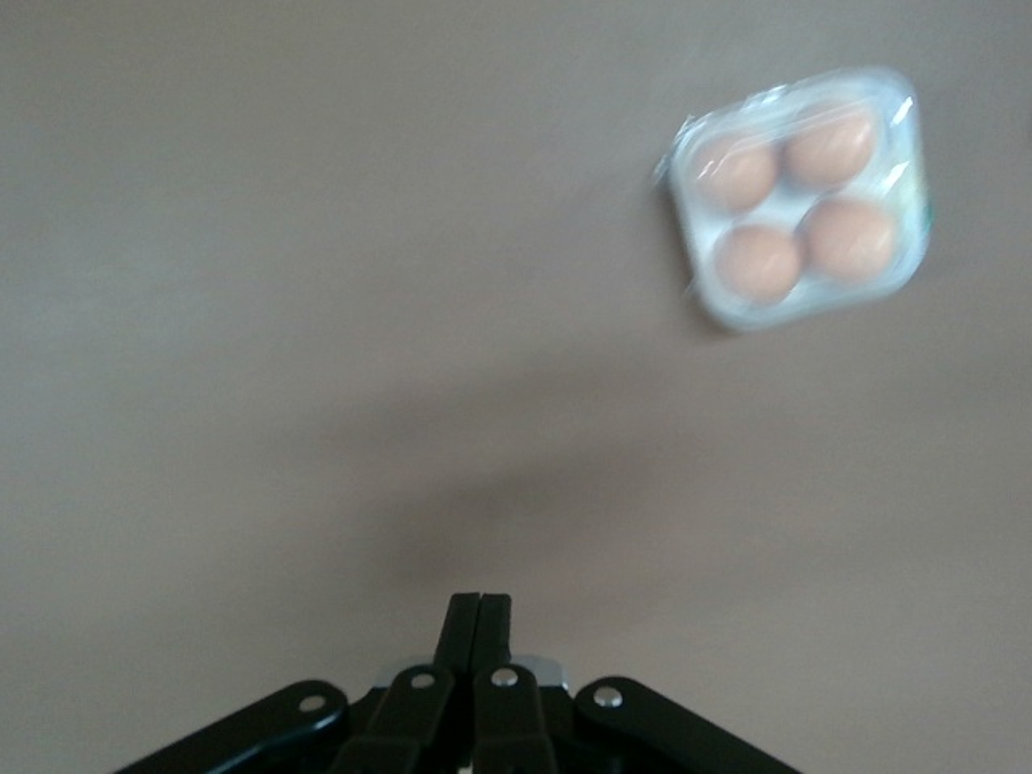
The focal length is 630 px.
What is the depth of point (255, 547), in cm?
42.2
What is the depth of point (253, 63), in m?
0.34
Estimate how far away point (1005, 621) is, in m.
0.37
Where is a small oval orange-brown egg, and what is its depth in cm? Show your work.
Position in the image: (736, 165)
Endpoints: (694, 173), (778, 173)
Apparent span = 778 - 694 = 84 px
Real span ≈ 3.9 cm
Depth = focal length × real span / apparent span = 630 × 3.9 / 84 = 29.2 cm
